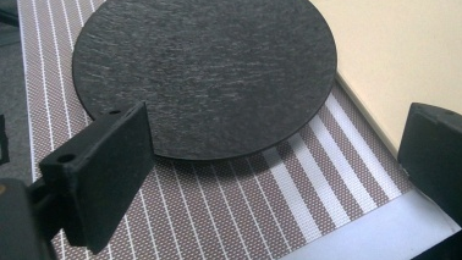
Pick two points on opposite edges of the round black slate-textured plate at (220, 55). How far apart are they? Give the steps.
Physical span ≈ 19.8 cm
Opposite edges: (73, 75), (334, 75)
Span in the image = 334 - 73 = 261 px
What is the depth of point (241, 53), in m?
0.230
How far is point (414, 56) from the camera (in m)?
0.252
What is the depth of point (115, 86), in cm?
20.1
